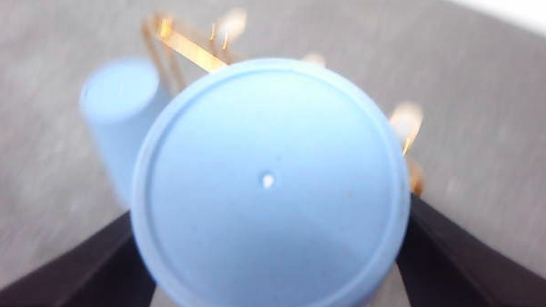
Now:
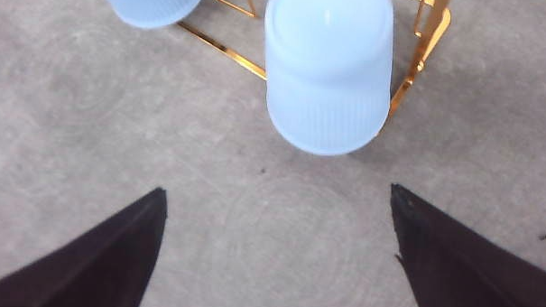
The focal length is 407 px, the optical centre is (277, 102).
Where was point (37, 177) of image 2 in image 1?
out of view
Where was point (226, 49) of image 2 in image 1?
hidden
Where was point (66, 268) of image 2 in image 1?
on the gripper
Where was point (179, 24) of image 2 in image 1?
hidden
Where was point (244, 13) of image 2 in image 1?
hidden
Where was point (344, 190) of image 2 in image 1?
out of view
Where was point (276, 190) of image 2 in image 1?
out of view
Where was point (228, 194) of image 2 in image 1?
out of view
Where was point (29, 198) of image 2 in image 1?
out of view
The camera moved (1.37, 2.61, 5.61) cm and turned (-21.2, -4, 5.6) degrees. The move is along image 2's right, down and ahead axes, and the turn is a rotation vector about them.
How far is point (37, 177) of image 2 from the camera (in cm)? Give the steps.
Match in image 1: out of view, so can't triangulate
Depth ≈ 33.4 cm
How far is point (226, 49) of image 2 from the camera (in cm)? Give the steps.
Match in image 1: hidden, so can't triangulate
Depth ≈ 34.6 cm
